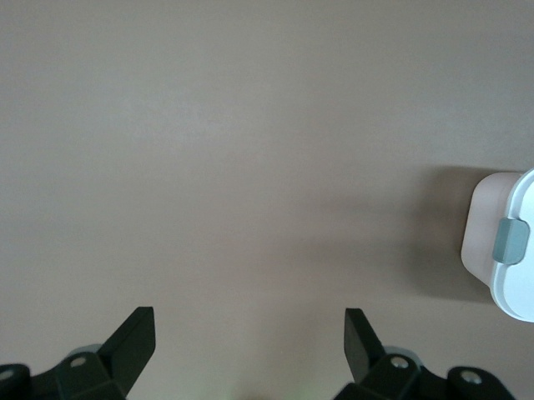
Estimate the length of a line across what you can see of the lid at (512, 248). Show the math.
Real size ≈ 19.1 cm
Opposite edges: (512, 188), (512, 316)
Size in pixels = 316 - 188 = 128 px
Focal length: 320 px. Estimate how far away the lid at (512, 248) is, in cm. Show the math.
Depth = focal length * real size / size in pixels = 320 * 19.1 / 128 = 47.8 cm
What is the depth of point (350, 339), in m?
0.140
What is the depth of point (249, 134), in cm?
59.6
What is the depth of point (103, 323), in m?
0.663
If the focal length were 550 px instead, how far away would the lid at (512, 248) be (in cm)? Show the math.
Depth = focal length * real size / size in pixels = 550 * 19.1 / 128 = 82.1 cm
